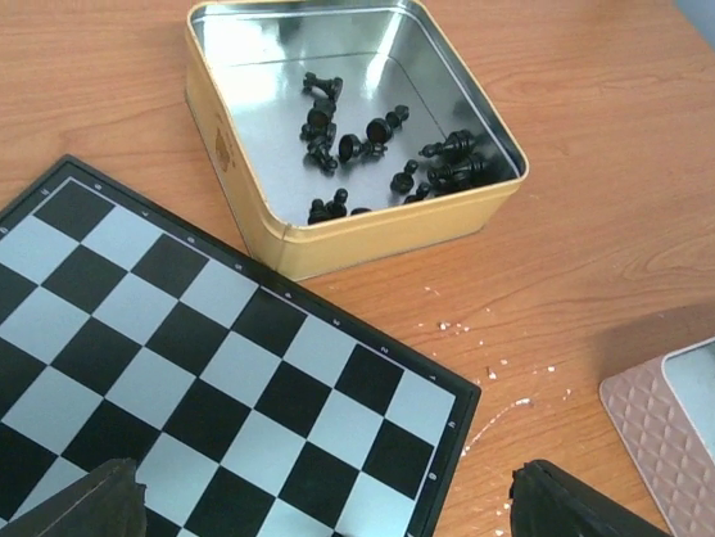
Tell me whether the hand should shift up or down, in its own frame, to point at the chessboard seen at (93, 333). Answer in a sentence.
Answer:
Shift down.
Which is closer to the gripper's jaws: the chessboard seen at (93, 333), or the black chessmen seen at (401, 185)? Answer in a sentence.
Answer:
The chessboard — that one's closer.
